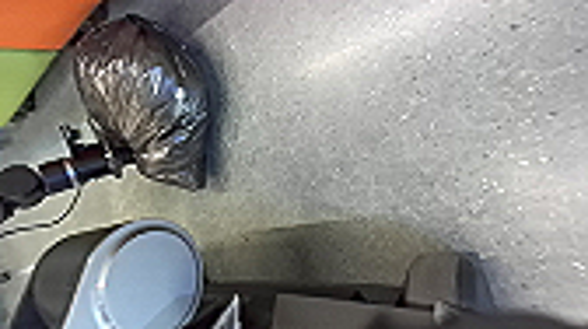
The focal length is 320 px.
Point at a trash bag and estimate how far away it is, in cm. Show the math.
Location: (141, 85)
Endpoints: (85, 101), (204, 101)
Span in pixels = 204 - 85 = 119 px
Actual span ≈ 21.5 cm
Distance = focal length · actual span / span in pixels = 320 · 21.5 / 119 = 57.8 cm
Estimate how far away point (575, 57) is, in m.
0.321
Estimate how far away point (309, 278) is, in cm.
56.5
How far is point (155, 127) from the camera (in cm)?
55.5
